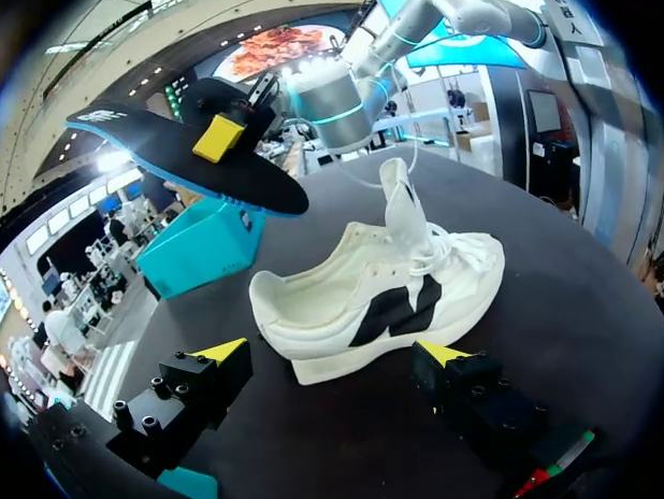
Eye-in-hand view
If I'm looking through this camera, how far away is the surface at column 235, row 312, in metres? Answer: 0.355m.
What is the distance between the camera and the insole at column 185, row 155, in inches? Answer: 4.7in.
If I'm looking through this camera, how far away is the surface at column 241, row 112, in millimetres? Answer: 181mm.
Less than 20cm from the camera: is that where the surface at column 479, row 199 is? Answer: No.
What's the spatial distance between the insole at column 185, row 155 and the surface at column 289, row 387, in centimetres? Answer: 24.2cm.
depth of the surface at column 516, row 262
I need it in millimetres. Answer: 242mm.
